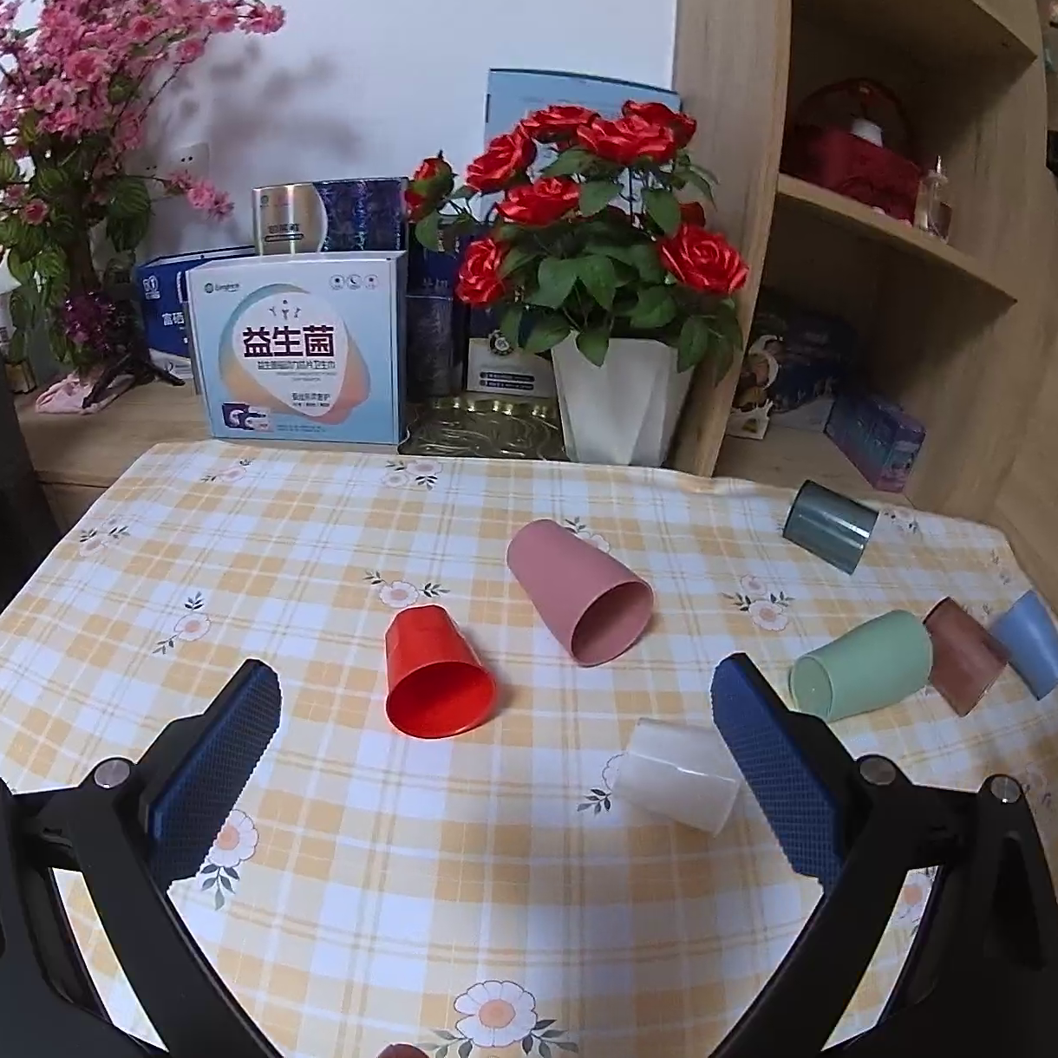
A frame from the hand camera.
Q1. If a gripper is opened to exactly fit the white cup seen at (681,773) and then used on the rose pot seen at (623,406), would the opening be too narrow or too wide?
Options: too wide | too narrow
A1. too narrow

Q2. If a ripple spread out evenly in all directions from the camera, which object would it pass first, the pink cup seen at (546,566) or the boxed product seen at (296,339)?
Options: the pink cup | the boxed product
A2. the pink cup

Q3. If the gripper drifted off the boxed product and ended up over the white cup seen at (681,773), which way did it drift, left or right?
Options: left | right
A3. right

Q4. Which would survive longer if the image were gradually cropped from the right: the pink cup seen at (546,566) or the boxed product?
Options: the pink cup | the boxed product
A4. the boxed product

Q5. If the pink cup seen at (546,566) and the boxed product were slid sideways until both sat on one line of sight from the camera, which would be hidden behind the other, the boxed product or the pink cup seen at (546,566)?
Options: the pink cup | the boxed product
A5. the boxed product

